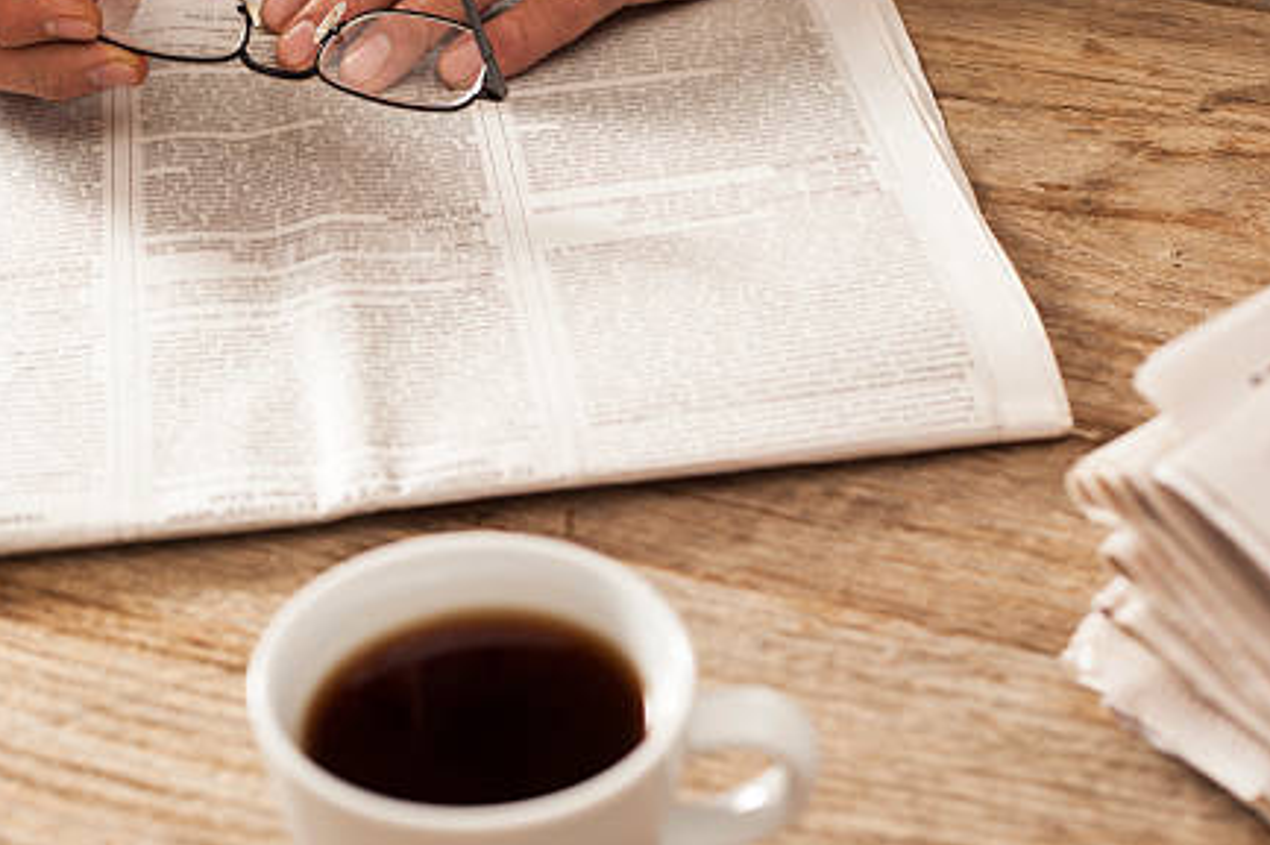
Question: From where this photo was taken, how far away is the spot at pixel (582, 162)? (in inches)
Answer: Around 25.5 in.

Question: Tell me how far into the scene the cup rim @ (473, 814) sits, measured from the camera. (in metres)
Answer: About 0.385 m.

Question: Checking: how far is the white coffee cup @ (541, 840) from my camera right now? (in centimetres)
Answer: Roughly 38.7 cm.

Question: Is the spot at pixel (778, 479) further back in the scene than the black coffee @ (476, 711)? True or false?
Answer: true

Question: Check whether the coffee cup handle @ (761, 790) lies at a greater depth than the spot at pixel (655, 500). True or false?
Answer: false

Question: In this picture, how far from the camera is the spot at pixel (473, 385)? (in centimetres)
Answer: Estimated at 57.2 cm.

